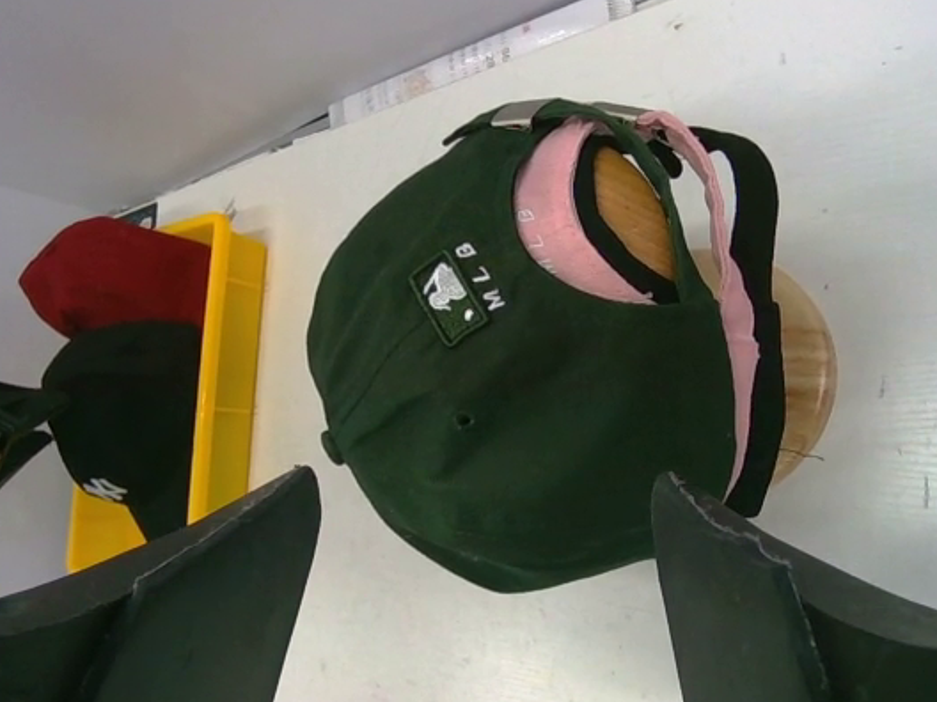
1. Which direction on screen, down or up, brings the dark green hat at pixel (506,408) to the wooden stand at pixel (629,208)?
up
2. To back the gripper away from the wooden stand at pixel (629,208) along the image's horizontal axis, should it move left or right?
left
